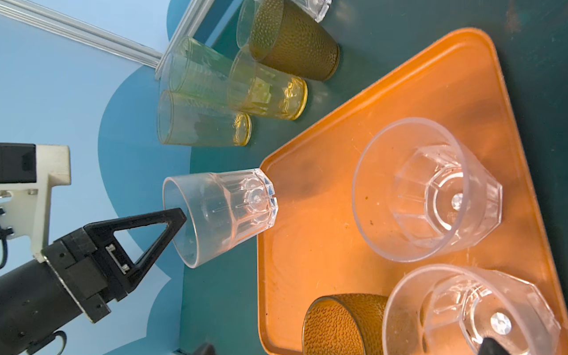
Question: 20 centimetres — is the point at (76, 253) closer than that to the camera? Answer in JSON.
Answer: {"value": false}

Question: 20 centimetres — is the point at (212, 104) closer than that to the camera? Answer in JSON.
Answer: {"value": false}

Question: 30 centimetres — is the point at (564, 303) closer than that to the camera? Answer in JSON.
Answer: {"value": true}

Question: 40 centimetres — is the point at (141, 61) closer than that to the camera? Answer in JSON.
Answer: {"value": false}

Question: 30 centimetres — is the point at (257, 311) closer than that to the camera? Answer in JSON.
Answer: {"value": false}

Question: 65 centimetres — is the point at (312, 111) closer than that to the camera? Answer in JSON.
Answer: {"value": true}

